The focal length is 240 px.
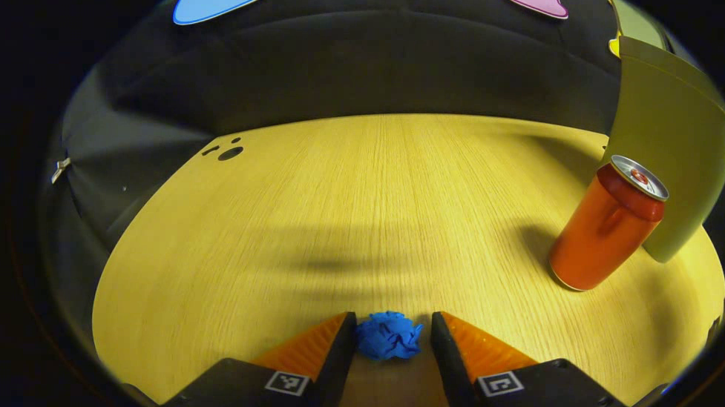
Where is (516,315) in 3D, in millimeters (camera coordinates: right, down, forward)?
(110, 92, 127)

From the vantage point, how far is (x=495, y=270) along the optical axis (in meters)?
0.165

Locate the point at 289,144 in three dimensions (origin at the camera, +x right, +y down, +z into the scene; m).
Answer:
(-0.127, -0.116, 0.385)

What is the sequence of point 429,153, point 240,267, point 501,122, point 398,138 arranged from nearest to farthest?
point 240,267 < point 429,153 < point 398,138 < point 501,122

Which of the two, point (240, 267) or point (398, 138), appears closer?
point (240, 267)

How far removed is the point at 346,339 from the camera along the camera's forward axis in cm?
10.7

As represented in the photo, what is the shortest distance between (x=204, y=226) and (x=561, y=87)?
651 millimetres

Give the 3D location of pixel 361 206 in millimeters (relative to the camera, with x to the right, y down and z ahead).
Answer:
(-2, 3, 242)

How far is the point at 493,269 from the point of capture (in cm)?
16.6

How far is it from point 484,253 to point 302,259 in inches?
6.21

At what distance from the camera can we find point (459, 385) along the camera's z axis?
55 mm

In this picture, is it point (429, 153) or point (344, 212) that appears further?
point (429, 153)

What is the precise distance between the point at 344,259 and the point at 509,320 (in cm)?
14.1

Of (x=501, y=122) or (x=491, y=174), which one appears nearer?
(x=491, y=174)

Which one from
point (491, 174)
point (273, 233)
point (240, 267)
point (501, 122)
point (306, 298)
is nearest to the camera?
point (306, 298)

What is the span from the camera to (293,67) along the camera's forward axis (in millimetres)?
357

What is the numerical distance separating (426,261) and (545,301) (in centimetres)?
10.9

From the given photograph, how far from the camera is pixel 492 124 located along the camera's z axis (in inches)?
16.33

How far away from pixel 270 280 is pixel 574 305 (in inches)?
10.21

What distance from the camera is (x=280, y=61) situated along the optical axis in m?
0.341

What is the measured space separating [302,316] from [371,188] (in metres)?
0.168

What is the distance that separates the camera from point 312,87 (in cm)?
39.7

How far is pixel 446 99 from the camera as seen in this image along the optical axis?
1.330 feet
